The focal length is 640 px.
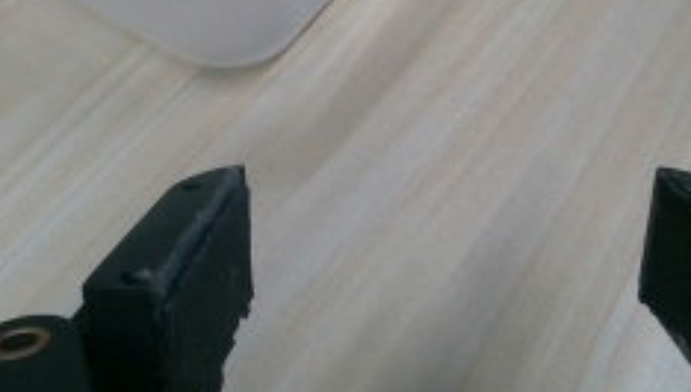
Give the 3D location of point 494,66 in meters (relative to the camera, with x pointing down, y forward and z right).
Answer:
(-0.037, 0.179, 0.043)

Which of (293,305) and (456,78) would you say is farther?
(456,78)

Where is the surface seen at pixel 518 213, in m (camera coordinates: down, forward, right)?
(0.004, 0.158, 0.043)

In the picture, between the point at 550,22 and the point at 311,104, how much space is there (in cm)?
7.8

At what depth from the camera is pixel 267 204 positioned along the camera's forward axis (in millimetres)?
158

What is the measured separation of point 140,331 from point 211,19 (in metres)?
0.100

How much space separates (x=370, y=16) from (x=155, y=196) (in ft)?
0.264

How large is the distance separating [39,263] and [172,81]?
2.25 inches

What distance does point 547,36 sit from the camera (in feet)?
0.608

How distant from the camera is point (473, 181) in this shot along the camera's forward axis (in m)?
0.162

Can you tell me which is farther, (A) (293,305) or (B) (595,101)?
(B) (595,101)

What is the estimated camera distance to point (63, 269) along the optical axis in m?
0.150

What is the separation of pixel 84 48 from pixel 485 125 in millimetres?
112

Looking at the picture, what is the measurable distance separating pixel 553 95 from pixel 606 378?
0.077m

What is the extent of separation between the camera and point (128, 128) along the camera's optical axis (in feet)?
0.549

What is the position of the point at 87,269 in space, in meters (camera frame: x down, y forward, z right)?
(0.017, 0.150, -0.058)

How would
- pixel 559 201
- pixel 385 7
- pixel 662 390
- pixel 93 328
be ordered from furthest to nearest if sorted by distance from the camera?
pixel 385 7 > pixel 559 201 > pixel 662 390 > pixel 93 328

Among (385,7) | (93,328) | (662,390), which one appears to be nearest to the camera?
(93,328)

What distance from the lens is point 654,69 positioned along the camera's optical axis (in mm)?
180

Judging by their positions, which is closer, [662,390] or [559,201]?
[662,390]

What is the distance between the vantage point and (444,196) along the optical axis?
160 millimetres

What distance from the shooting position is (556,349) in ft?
0.468

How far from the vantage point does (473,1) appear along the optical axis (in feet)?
0.626
